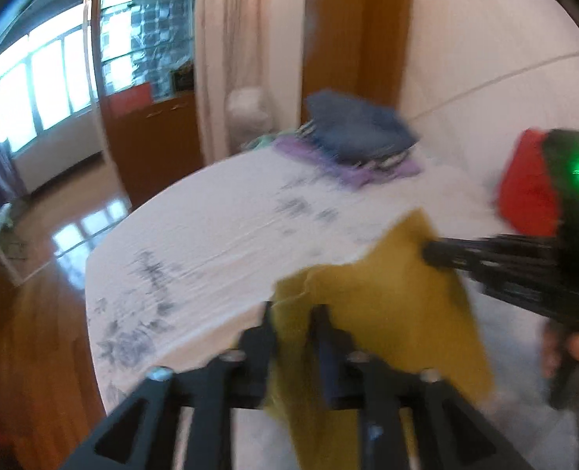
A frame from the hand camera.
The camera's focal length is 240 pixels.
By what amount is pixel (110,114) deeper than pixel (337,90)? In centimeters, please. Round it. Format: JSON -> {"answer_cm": 18}
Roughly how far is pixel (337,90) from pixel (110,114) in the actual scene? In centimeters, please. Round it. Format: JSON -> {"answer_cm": 120}
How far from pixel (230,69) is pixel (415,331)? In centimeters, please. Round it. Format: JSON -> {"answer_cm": 146}
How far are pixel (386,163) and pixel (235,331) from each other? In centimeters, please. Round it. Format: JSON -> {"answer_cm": 42}
